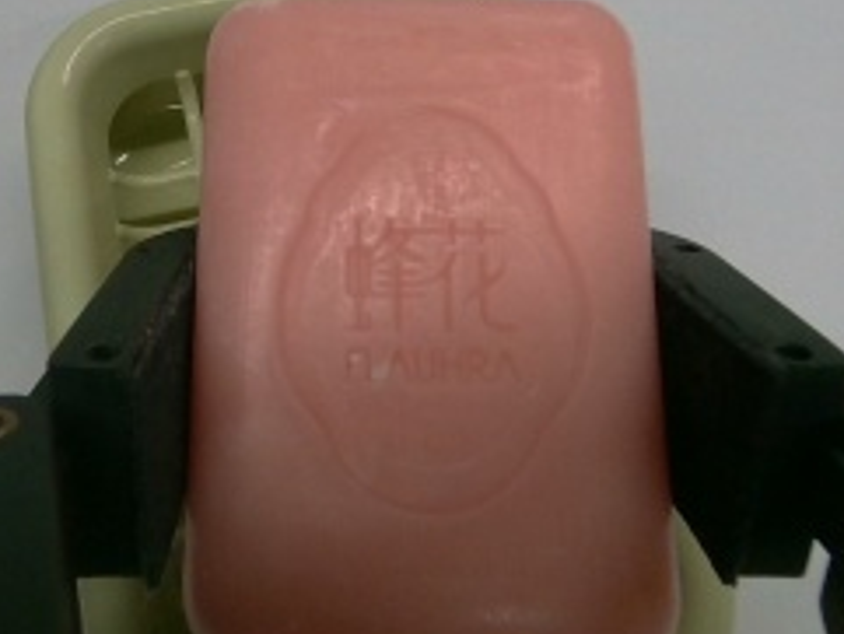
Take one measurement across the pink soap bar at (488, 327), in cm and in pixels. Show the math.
Real span: about 4.6 cm
Edges: (197, 327), (653, 327)
Apparent span = 653 - 197 = 456 px
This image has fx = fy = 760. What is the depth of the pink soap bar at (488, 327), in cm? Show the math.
Depth = focal length * real span / apparent span = 760 * 4.6 / 456 = 7.7 cm
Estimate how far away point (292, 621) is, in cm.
7.1
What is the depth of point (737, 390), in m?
0.069
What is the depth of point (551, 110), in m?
0.077
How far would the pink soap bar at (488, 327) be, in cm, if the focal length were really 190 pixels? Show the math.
Depth = focal length * real span / apparent span = 190 * 4.6 / 456 = 1.9 cm
